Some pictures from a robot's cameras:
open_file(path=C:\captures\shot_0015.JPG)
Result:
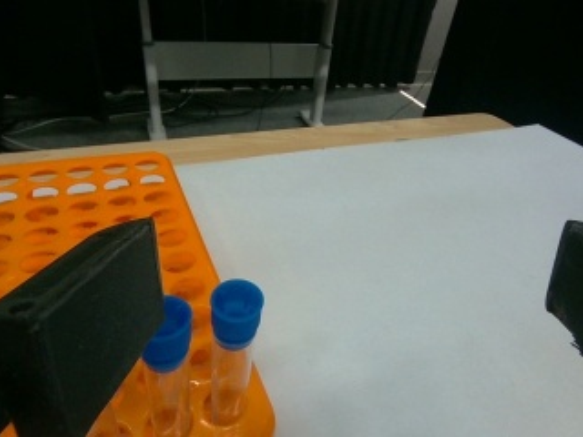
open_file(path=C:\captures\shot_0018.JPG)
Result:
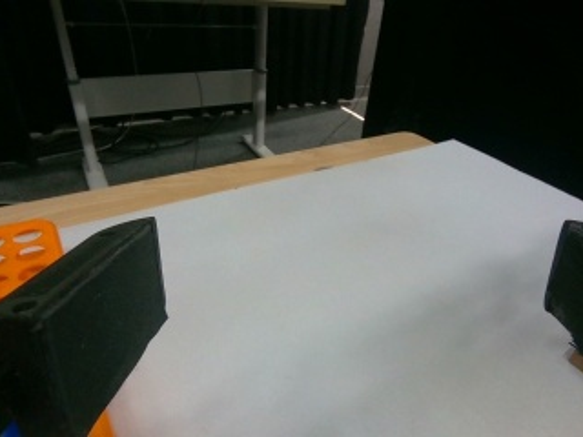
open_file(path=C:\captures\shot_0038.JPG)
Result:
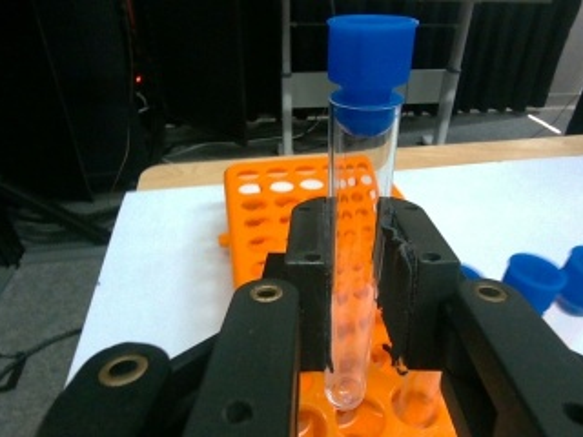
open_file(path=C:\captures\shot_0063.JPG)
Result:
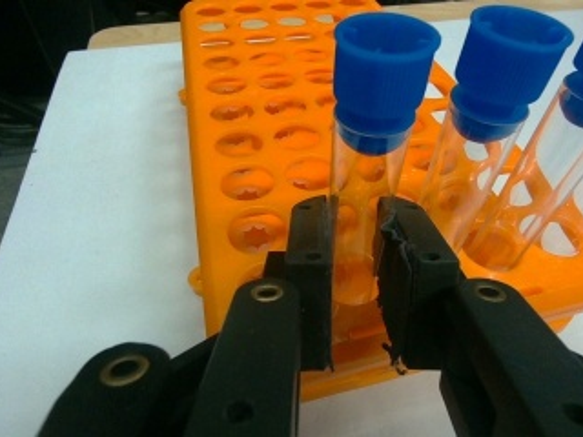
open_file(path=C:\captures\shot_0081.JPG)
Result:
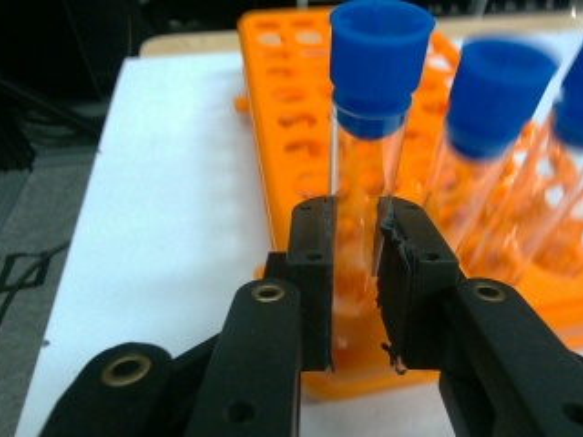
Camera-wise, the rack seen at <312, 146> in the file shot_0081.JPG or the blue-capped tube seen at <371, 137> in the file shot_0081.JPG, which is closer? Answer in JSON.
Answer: {"value": "blue-capped tube"}
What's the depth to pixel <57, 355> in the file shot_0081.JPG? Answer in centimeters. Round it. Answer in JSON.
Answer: {"value_cm": 16}
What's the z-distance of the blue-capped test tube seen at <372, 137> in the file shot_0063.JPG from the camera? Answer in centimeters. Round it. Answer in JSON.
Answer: {"value_cm": 7}
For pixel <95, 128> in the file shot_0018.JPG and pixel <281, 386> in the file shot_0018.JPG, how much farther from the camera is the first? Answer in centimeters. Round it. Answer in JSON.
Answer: {"value_cm": 173}
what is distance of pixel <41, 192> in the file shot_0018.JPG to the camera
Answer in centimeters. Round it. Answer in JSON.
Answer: {"value_cm": 157}
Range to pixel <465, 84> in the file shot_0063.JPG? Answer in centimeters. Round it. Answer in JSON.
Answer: {"value_cm": 7}
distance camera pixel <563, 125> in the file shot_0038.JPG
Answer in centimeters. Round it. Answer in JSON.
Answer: {"value_cm": 223}
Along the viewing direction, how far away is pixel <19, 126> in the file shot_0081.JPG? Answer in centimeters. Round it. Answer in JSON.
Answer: {"value_cm": 122}
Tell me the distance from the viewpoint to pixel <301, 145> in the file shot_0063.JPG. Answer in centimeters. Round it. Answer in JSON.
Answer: {"value_cm": 15}
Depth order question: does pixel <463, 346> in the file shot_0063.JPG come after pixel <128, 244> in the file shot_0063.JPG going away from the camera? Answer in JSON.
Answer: {"value": false}
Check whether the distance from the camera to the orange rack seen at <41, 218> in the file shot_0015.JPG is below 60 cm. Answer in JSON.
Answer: {"value": true}
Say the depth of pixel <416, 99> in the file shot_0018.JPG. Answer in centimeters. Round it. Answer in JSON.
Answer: {"value_cm": 140}
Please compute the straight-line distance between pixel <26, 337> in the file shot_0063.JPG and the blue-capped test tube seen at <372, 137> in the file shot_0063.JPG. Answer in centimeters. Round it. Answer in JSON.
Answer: {"value_cm": 15}
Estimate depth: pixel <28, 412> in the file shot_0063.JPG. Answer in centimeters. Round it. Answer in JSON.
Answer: {"value_cm": 14}
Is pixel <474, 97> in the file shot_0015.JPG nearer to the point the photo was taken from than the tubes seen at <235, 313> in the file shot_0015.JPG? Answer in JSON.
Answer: {"value": false}
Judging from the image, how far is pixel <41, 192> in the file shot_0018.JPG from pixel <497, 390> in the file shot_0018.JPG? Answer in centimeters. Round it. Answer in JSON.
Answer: {"value_cm": 172}
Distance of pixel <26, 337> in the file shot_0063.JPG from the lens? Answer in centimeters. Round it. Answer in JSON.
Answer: {"value_cm": 15}
